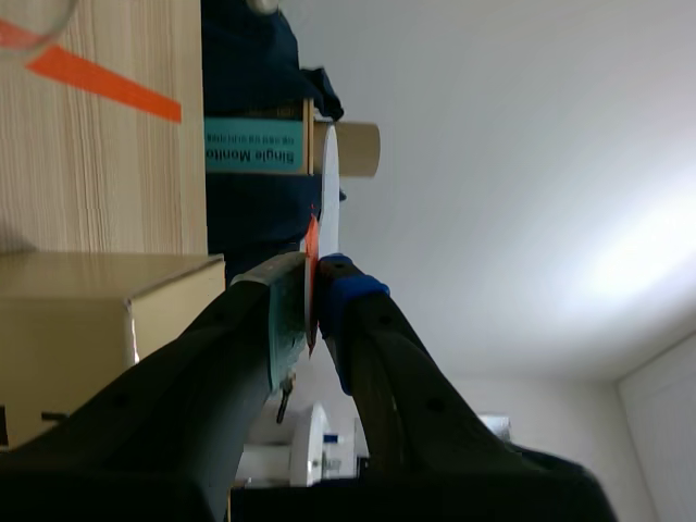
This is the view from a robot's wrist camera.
Operator: I need to know: is the spot at pixel (464, 376) over 550 cm from the camera? Return JSON.
Robot: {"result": false}
Operator: Need the farther of the spot at pixel (489, 240) and the spot at pixel (113, 67) from the camera. Return JSON.
Robot: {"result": "spot at pixel (489, 240)"}
Operator: How much distance separates the camera from the spot at pixel (169, 187) (centimetres)? Return JSON.
Robot: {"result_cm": 39.2}
Operator: depth from camera for the spot at pixel (482, 140)
Report lengths in centimetres. Return JSON.
Robot: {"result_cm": 107.9}
Operator: Quick one: the spot at pixel (530, 375) or the spot at pixel (66, 351), which is farther out from the camera? Return JSON.
Robot: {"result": "spot at pixel (530, 375)"}
